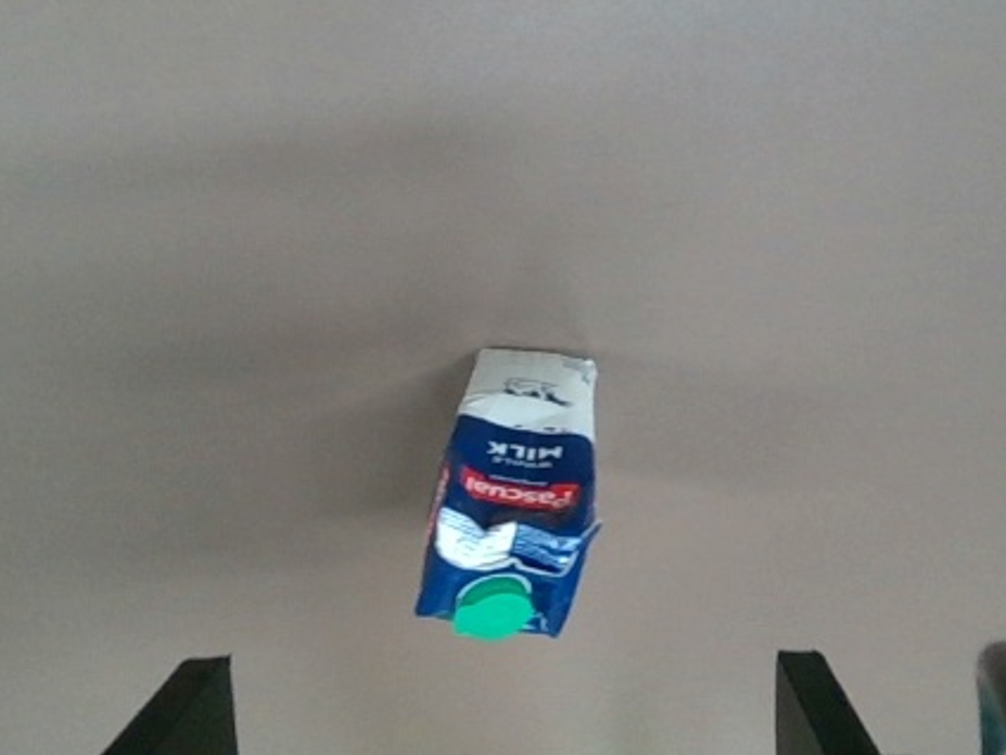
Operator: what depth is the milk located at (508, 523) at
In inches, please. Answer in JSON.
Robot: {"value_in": 15.3}
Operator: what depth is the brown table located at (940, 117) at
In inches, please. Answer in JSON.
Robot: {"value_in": 21.1}
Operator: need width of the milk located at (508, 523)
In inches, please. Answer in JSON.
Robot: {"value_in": 2.8}
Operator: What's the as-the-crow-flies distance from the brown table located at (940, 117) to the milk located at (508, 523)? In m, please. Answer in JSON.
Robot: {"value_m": 0.353}
